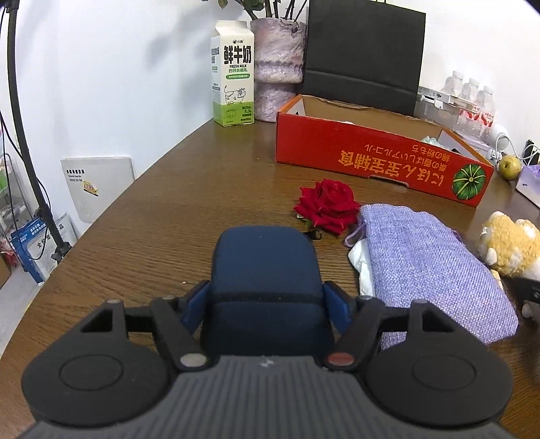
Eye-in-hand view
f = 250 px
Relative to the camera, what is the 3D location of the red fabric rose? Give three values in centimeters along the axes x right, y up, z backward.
(5.0, 1.6, -21.4)
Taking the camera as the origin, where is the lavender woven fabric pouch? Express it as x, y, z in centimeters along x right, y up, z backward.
(11.5, -2.9, -14.3)
